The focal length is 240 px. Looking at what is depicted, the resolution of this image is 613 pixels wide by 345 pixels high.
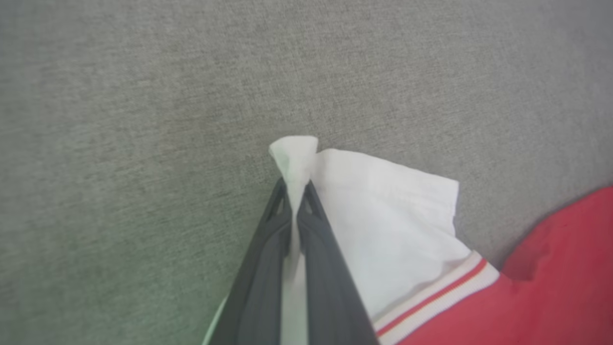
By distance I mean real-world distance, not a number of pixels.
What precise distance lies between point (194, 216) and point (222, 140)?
0.04 meters

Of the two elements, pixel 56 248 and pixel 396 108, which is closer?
pixel 56 248

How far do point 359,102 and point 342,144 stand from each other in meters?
0.03

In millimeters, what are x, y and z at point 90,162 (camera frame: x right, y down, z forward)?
(-94, -4, 100)

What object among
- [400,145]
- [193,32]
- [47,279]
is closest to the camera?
[47,279]

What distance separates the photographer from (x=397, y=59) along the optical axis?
0.15m

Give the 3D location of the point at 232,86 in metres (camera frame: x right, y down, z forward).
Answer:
(-0.038, -0.044, 0.121)

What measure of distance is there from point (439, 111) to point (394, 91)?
0.120 ft

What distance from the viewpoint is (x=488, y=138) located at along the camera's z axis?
171 mm

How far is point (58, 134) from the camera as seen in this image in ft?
0.32

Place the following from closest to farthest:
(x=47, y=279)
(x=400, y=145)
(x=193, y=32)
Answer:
(x=47, y=279), (x=193, y=32), (x=400, y=145)

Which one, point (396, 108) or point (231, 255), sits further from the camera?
point (396, 108)

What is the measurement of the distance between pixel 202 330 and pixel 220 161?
0.255ft

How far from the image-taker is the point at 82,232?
97 mm

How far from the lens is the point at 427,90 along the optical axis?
0.513 feet

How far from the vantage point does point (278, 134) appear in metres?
0.12

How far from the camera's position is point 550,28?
21.6 centimetres

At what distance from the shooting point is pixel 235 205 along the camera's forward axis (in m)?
0.12

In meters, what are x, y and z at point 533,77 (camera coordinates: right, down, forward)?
(0.193, -0.080, 0.196)

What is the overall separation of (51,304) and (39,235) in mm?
29

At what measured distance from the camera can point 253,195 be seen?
0.12 m

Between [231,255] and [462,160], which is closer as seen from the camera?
[231,255]
